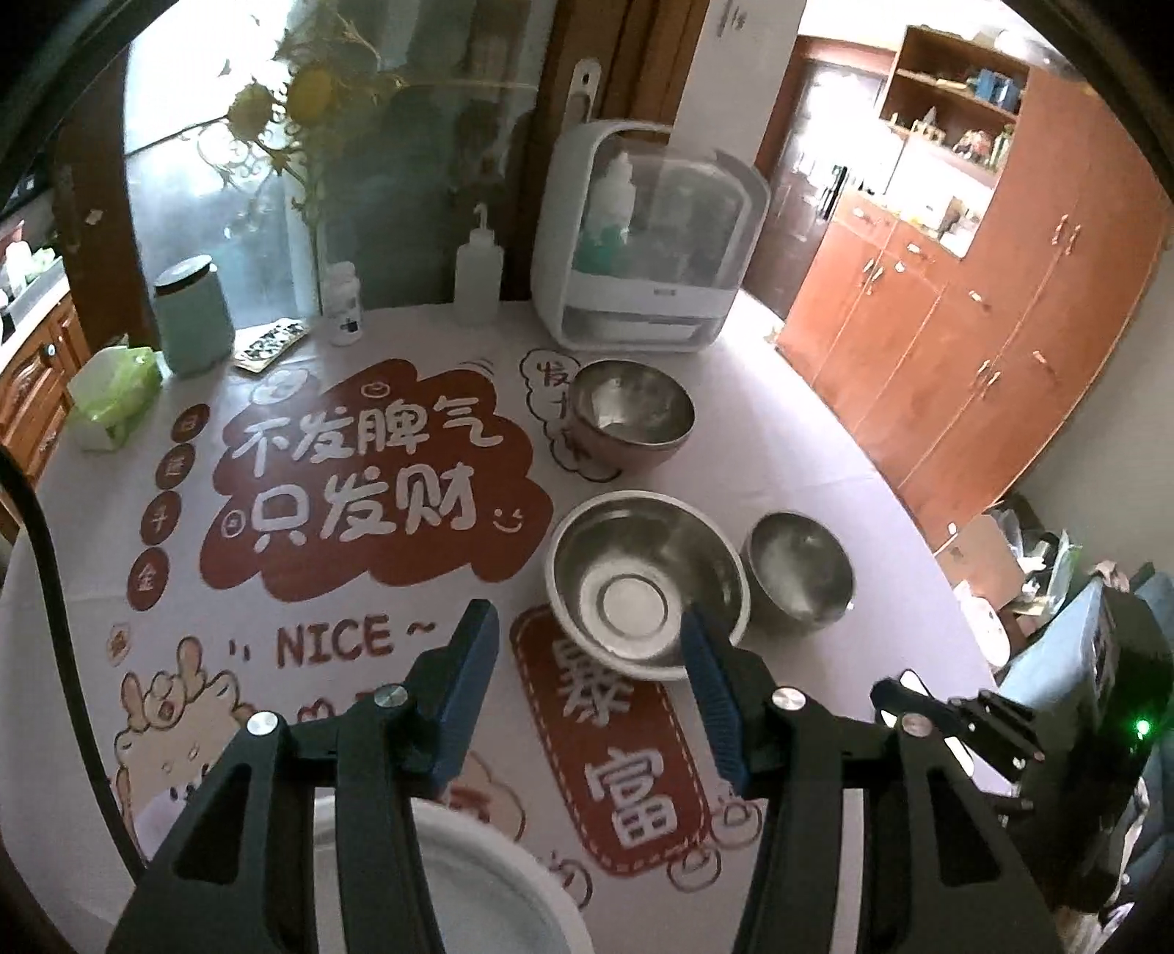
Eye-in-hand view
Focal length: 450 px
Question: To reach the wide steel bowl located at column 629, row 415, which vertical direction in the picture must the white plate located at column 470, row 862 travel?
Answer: up

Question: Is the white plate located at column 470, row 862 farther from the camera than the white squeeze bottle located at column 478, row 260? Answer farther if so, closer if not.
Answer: closer

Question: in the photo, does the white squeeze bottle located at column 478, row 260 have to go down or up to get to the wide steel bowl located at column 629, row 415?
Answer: down

